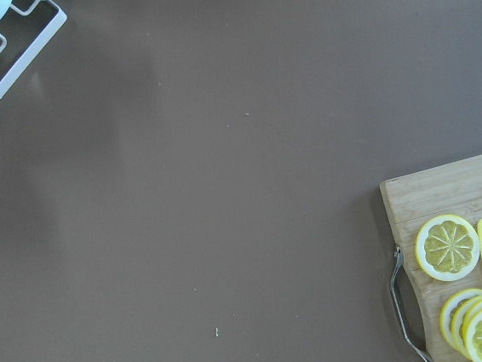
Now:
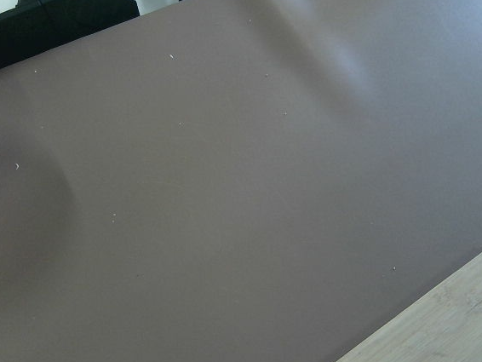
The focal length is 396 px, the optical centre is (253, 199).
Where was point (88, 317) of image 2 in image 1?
[275, 39]
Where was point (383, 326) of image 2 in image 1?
out of view
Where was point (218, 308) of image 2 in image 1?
[398, 69]
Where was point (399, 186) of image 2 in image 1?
out of view
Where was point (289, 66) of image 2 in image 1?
out of view
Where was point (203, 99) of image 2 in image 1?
out of view
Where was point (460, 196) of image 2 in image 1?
out of view
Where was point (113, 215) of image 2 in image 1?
out of view
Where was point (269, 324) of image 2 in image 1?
[443, 99]
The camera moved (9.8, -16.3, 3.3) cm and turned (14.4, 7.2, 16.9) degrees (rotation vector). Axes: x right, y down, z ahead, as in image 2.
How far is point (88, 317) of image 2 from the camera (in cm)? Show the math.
Same point in image 1: (275, 39)
Lens distortion: small
With the camera's turn undone = (275, 39) rotated by (-14.4, -7.2, -16.9) degrees = (195, 152)
Shift in y = 152 - 317 = -165 px
Pixels from centre = 152 - 199 = -47 px
Depth = (focal length * move down - pixels from centre * move ahead) / shift = (396 * (-16.3) - (-47) * 3.3) / (-165) = (-6454.8 - (-155.1)) / (-165) = -6299.7 / (-165) = 38.2 cm
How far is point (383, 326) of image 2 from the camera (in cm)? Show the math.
Same point in image 1: out of view, so can't triangulate
Depth ~ 38.7 cm
